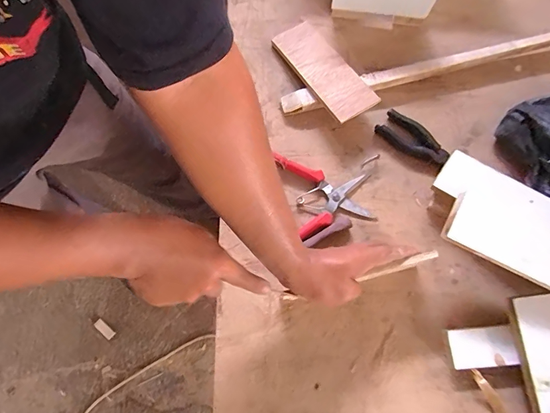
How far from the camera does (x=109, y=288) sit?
1.181 meters

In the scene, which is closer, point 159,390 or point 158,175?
point 158,175

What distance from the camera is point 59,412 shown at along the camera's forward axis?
1.101 m

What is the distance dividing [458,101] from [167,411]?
110.4 centimetres

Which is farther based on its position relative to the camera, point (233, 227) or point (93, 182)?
point (93, 182)

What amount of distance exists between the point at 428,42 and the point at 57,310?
1243 millimetres

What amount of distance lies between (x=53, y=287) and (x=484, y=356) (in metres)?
1.194

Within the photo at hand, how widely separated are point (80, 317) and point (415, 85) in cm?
114.4

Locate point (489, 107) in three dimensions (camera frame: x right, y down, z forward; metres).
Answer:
(0.327, -0.151, 0.610)

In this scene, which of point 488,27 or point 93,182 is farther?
point 93,182

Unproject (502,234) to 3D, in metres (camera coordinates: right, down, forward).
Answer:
(0.287, 0.035, 0.507)

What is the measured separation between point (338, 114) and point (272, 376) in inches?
14.78

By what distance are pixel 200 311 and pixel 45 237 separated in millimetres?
904

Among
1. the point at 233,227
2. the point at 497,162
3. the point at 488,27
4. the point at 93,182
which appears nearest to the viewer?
the point at 233,227

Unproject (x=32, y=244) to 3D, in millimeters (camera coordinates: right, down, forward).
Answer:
(-200, 31, 299)

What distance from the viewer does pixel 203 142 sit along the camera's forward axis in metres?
0.332

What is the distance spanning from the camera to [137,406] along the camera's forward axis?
1.116 meters

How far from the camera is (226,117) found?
0.325m

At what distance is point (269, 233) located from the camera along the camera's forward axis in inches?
16.28

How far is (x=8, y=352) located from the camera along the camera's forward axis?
1135mm

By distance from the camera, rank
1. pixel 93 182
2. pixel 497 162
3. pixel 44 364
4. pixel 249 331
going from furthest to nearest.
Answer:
pixel 44 364 > pixel 93 182 > pixel 497 162 > pixel 249 331

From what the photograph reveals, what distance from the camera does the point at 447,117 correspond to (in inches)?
23.78

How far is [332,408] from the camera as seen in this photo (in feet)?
1.627
